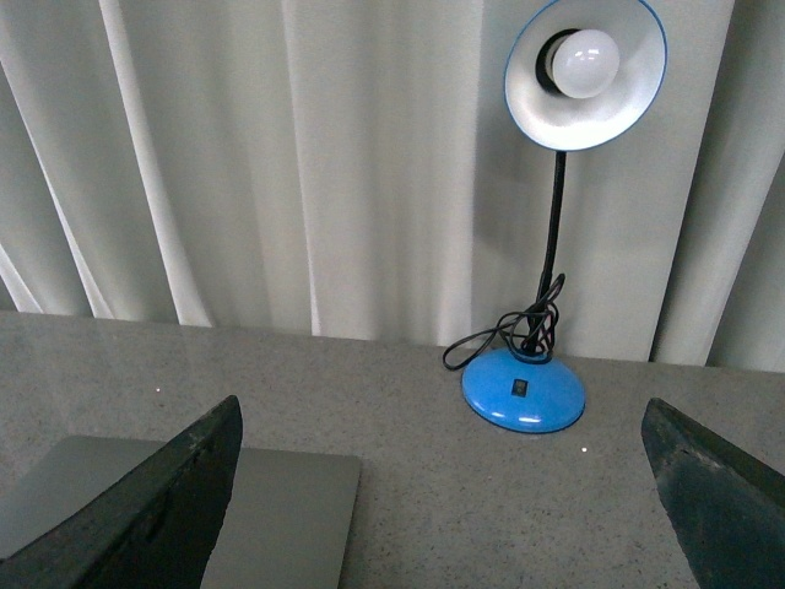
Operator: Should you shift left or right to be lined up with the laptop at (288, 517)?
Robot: left
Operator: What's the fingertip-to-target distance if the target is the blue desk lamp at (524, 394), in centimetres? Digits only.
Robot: 44
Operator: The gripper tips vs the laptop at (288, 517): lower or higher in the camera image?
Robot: higher
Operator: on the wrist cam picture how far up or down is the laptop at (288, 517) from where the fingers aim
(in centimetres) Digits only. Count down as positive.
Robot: +29
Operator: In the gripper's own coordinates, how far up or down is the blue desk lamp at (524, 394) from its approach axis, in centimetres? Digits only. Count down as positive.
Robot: +27
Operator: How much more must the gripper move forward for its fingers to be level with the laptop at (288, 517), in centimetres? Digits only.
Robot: 19
